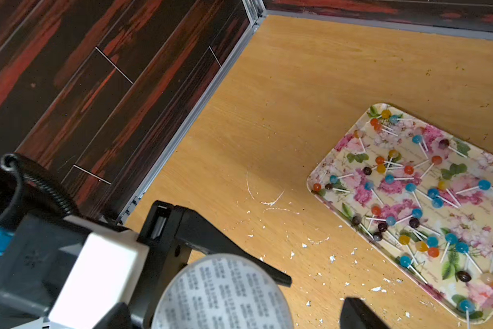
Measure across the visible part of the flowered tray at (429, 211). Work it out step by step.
Physical size ≈ 21.3 cm
Edges: (390, 259), (482, 150)
Size in pixels = √((482 - 390)² + (259 - 150)²) = 143 px
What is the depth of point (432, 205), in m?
0.417
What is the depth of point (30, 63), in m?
0.499
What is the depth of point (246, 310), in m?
0.099
